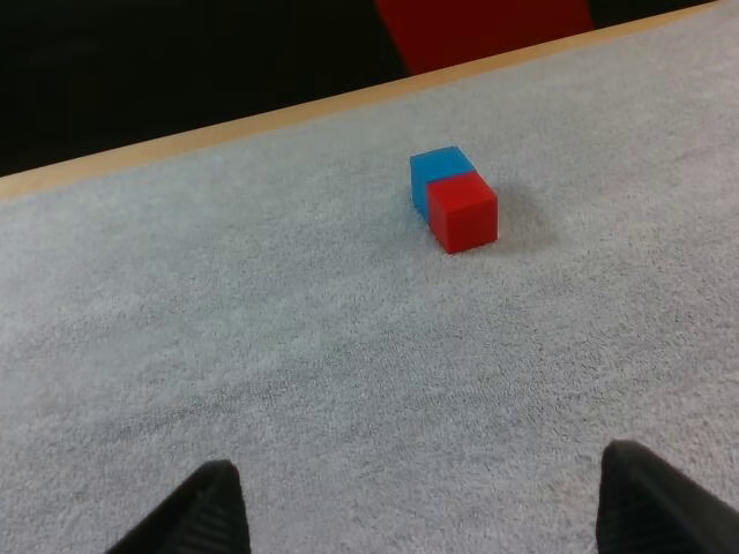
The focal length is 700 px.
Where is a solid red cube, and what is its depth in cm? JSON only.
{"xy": [463, 204], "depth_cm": 49.2}
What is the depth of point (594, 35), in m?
0.78
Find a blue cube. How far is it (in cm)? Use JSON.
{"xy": [447, 162], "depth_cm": 53.5}
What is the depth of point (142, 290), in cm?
51.7
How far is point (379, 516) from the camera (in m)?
0.36
